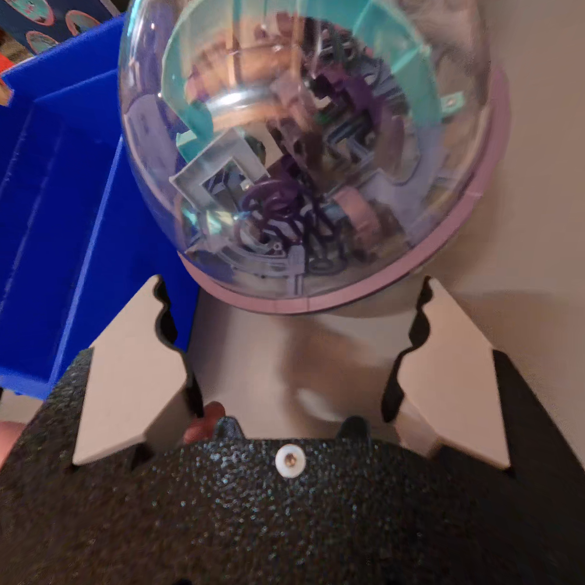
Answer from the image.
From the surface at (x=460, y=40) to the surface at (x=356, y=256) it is 3.0 in.
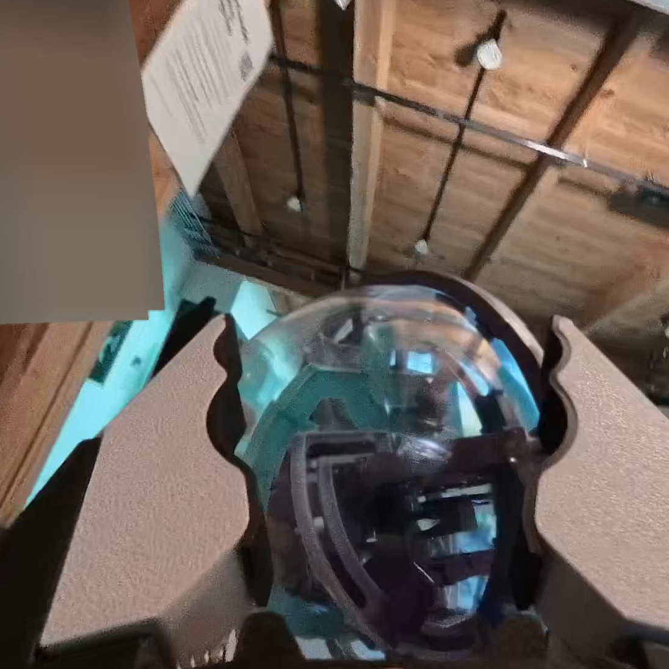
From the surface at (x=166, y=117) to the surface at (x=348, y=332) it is 34.5 in.
